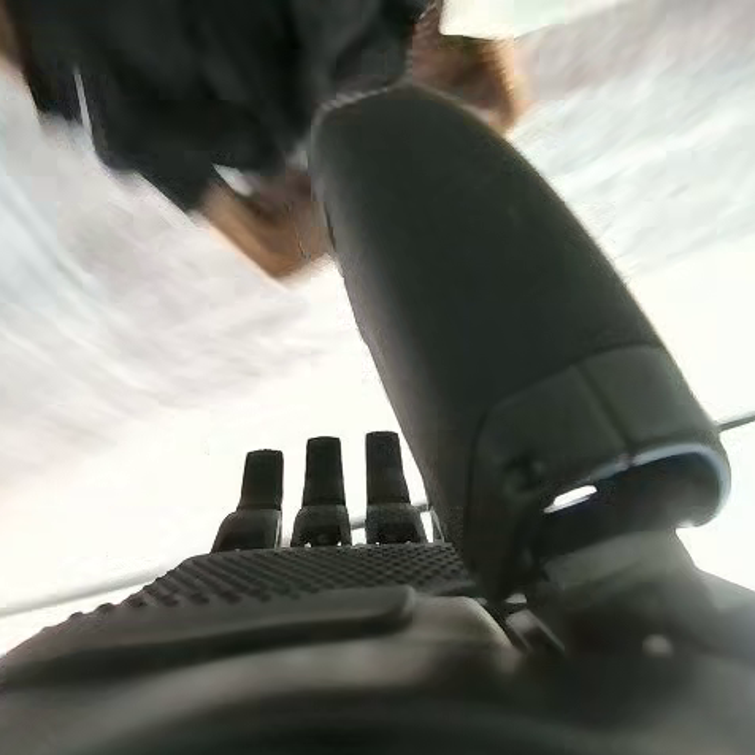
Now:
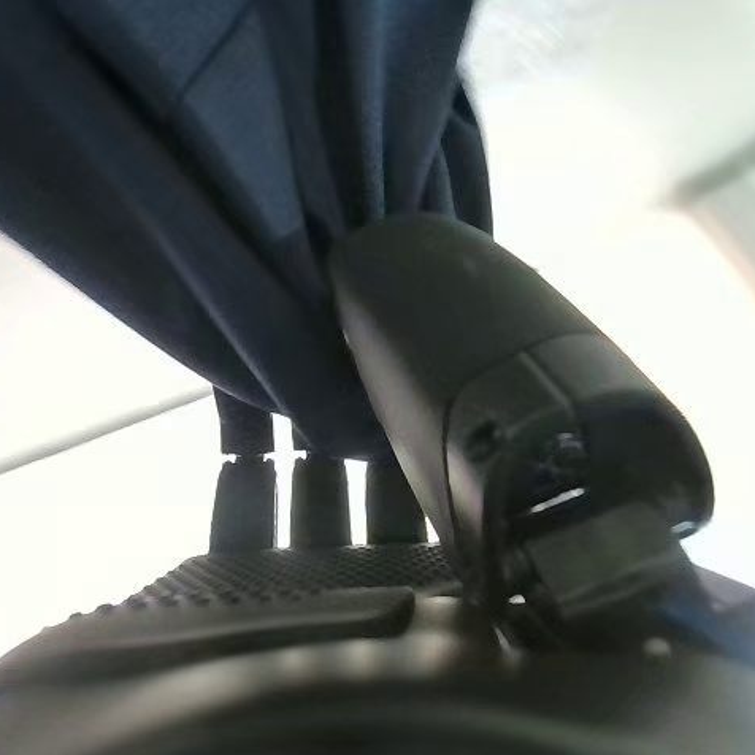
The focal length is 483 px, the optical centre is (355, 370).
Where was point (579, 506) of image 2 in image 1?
on the gripper
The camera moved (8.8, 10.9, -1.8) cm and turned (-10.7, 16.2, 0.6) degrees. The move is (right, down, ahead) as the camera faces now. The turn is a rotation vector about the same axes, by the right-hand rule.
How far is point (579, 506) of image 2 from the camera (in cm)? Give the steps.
Same point in image 1: it moves with the camera, so can't triangulate
Depth ≈ 5.1 cm
